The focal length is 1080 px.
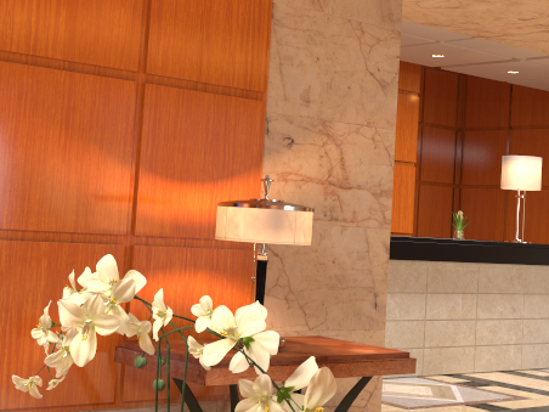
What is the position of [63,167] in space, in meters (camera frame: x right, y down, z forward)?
(-0.98, -0.18, 5.02)

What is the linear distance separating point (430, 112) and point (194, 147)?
967cm

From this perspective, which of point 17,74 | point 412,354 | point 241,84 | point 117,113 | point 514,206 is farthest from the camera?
point 514,206

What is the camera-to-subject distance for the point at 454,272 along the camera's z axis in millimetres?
9261

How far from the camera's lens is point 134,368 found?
5.30m

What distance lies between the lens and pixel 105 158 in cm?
516

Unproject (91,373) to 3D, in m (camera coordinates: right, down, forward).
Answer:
(-0.87, 0.79, 5.16)

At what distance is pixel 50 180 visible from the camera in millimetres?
4982

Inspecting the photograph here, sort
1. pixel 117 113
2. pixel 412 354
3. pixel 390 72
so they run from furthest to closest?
pixel 412 354
pixel 390 72
pixel 117 113

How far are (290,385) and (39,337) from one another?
478 mm

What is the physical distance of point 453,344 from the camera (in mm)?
9271

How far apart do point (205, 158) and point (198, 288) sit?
67 cm

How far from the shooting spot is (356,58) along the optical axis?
6.27 m

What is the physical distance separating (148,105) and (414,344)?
14.4ft

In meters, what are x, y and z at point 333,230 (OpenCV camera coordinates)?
(0.34, 0.14, 6.18)

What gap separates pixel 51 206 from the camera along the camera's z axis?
4.99 m

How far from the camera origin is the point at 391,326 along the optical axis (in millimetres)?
8779

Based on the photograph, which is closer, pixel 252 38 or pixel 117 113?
pixel 117 113

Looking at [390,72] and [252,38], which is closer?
[252,38]

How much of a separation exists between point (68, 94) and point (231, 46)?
3.28 ft

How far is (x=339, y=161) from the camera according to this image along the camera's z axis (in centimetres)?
620

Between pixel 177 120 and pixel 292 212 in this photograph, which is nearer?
pixel 292 212

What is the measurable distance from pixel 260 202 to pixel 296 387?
114 inches
